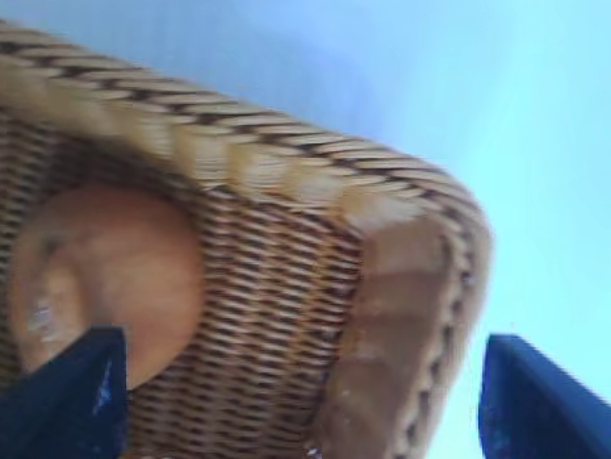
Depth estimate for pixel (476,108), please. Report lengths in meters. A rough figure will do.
approx. 0.32 m
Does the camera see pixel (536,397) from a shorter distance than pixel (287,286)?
yes
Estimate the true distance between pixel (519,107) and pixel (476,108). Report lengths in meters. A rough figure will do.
approx. 0.02 m
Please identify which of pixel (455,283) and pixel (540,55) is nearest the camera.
pixel (455,283)
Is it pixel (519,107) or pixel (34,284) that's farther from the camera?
pixel (519,107)
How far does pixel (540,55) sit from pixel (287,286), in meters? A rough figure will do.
approx. 0.16 m
